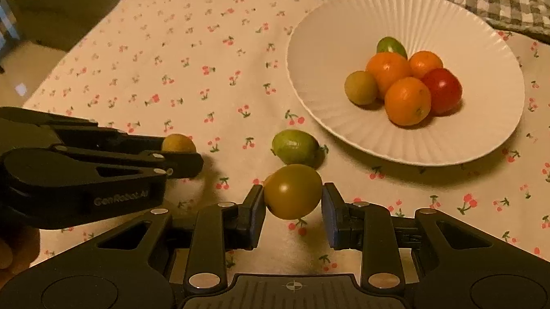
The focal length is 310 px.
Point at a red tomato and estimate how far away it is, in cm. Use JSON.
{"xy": [443, 91], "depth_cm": 22.0}
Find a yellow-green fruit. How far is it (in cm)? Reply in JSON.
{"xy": [361, 87], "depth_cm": 23.1}
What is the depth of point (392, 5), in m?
0.30
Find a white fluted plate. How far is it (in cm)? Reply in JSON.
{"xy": [480, 31], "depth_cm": 25.9}
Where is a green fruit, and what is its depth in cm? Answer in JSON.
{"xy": [296, 148], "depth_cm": 22.2}
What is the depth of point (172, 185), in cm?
23.3
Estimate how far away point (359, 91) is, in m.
0.23
